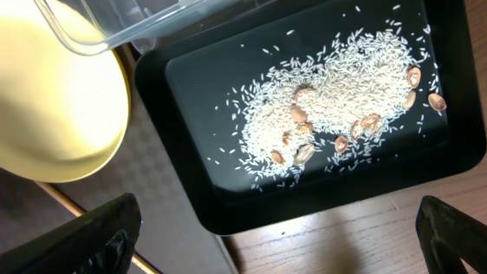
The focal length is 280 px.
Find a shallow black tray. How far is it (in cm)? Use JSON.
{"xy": [189, 71], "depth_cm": 27.4}
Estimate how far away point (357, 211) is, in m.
0.309
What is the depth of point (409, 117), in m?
0.275
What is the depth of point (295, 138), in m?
0.286
